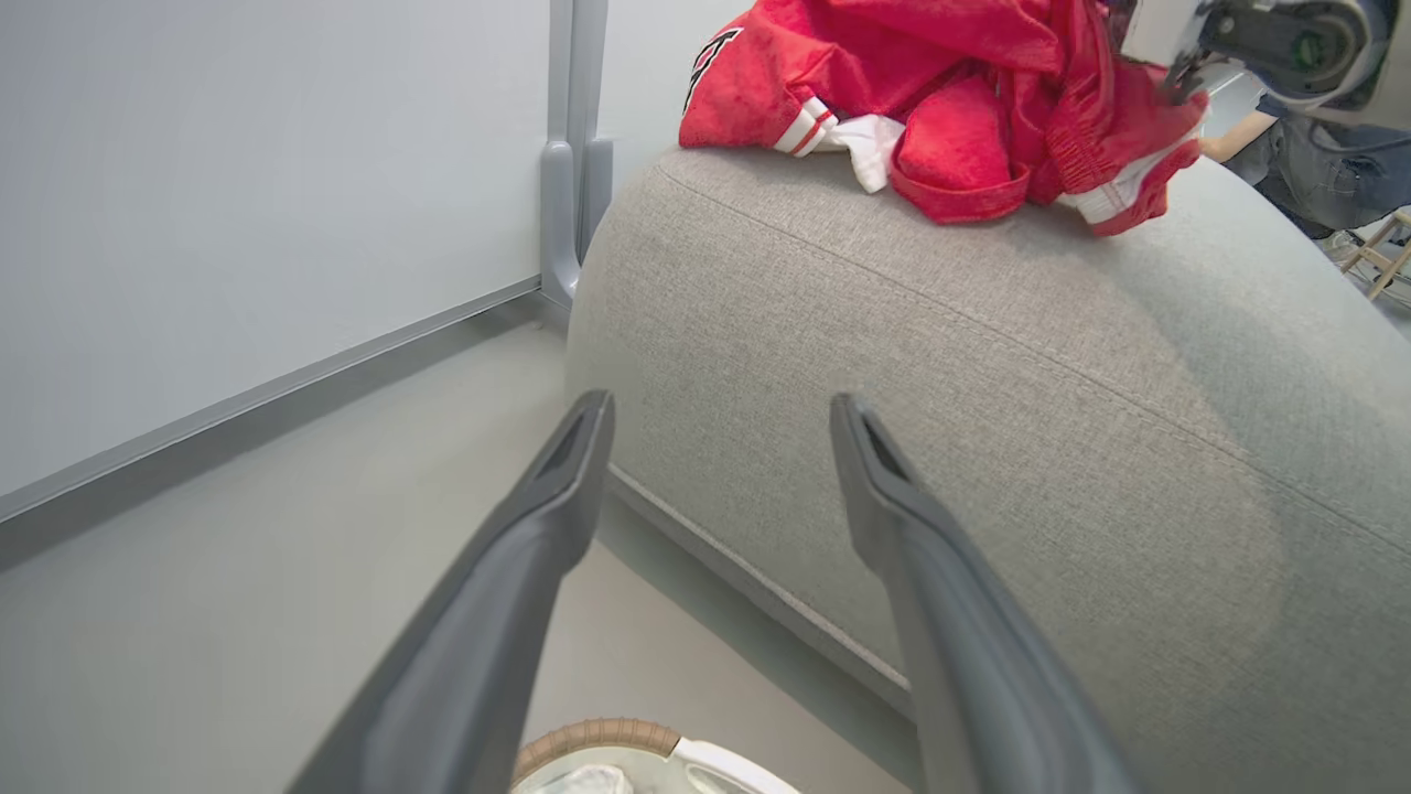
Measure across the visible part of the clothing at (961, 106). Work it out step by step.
Real span ≈ 26.4 cm
Edge pixels: (690, 86), (1196, 125)
Span in pixels = √((1196 − 690)² + (125 − 86)²) = 508 px
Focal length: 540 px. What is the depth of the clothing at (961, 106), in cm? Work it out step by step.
Depth = focal length × real span / span in pixels = 540 × 26.4 / 508 = 28.1 cm
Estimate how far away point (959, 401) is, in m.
0.251
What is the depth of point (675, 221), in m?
0.315
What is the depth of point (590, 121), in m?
0.604
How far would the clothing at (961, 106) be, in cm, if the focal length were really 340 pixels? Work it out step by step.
Depth = focal length × real span / span in pixels = 340 × 26.4 / 508 = 17.7 cm
